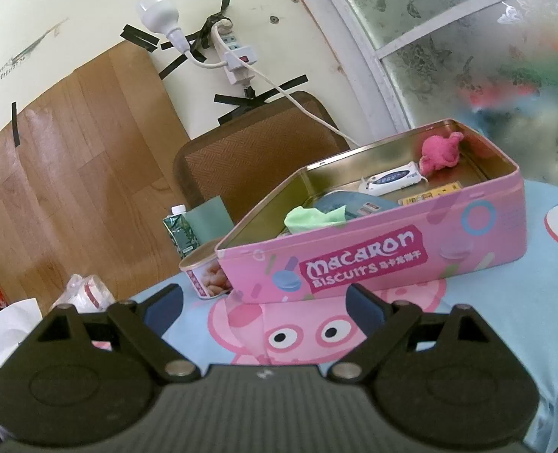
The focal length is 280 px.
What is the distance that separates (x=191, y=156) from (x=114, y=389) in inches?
20.28

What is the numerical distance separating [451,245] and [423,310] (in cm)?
4.9

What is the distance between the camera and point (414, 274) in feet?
0.634

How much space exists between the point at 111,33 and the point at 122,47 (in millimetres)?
74

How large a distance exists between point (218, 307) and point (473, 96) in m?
0.508

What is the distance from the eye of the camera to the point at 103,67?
432mm

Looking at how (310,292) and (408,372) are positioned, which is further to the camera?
(310,292)

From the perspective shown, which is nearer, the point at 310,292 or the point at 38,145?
the point at 310,292

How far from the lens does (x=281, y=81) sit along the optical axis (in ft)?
1.835

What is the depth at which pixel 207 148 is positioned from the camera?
516 mm

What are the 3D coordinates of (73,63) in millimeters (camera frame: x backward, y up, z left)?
(-421, 364, 446)

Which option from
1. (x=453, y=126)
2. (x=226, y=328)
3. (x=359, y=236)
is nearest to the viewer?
(x=359, y=236)

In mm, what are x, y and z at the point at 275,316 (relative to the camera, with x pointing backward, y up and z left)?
(-247, -81, 3)

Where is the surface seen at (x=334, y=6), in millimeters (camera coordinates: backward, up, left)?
(-493, 500, -134)

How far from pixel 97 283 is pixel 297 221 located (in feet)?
1.373

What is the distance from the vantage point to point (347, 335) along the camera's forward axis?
0.186 m

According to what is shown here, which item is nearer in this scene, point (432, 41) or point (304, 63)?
point (432, 41)

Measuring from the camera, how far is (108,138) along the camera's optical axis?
47.7 cm

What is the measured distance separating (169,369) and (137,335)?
0.017m

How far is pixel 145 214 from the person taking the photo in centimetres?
52.7

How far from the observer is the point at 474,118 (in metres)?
0.380

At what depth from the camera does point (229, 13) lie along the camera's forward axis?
49.3 cm

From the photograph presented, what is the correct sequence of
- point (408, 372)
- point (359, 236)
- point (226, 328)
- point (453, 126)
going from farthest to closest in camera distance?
point (453, 126) > point (226, 328) > point (359, 236) > point (408, 372)
